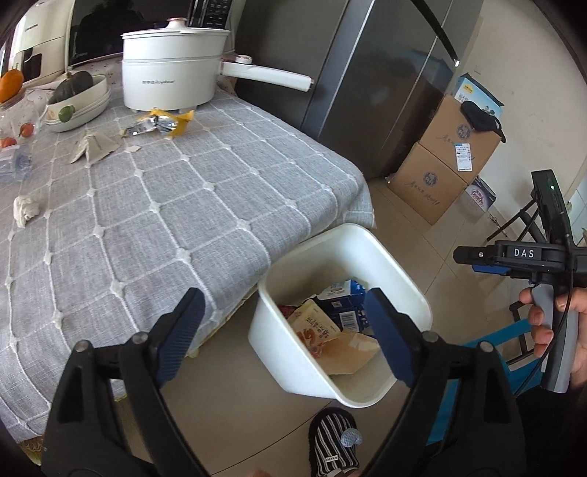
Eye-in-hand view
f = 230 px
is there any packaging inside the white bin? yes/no Yes, there are boxes and packaging in the bin.
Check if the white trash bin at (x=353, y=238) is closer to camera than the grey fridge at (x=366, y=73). yes
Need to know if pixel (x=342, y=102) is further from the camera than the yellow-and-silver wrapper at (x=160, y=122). yes
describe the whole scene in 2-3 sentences A table with a grey patterned cloth holds a white pot with a long handle, some bowls and a few crumpled scraps. Beside it on the tiled floor is a white bin with packaging inside, with cardboard boxes stacked further back near a large dark grey appliance. On the right, a person's hand holds a black device.
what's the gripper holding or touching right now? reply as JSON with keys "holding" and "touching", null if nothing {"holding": null, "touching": null}
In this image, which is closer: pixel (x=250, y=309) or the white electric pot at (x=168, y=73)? the white electric pot at (x=168, y=73)
